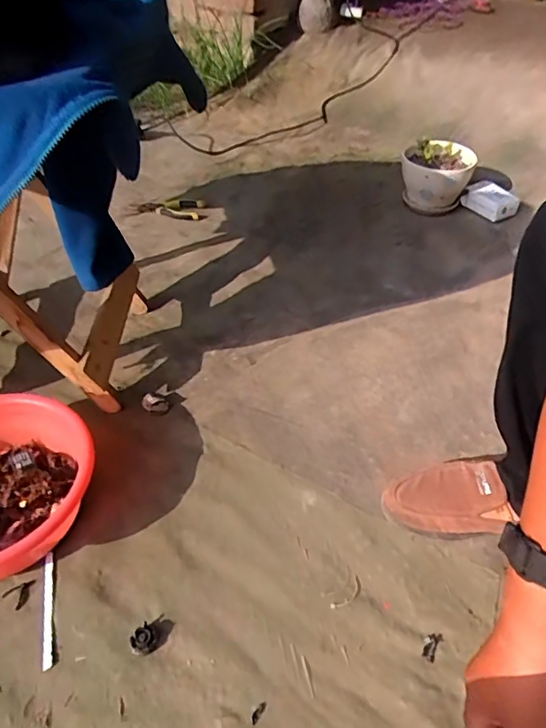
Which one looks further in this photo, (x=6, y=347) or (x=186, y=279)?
(x=186, y=279)

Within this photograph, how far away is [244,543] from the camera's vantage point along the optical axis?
2.198 feet

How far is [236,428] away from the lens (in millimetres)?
808

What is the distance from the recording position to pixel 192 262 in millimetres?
1141

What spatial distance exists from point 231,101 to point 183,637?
1783 mm

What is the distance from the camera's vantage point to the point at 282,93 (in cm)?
176.5

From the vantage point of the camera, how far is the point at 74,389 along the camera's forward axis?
2.788ft

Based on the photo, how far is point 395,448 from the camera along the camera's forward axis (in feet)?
2.582

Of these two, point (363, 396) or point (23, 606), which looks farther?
point (363, 396)

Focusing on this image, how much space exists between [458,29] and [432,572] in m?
1.982

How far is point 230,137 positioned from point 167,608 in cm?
143.0

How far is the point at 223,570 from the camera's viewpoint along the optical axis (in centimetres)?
64.5

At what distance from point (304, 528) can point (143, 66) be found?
61.4 centimetres

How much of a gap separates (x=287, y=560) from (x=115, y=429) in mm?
328

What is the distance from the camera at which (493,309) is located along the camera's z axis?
3.280ft

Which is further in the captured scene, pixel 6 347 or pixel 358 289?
pixel 358 289

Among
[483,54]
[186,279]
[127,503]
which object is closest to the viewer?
[127,503]

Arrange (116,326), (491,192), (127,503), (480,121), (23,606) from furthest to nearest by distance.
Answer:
(480,121) → (491,192) → (116,326) → (127,503) → (23,606)

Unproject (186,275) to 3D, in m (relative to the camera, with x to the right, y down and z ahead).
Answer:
(-0.179, -0.182, 1.102)

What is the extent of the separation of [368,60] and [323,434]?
1562 millimetres

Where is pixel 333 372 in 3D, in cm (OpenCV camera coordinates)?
(10.2, 1.4, 90.1)

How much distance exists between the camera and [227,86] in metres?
1.925

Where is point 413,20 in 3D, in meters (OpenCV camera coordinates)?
(0.519, -1.268, 1.970)
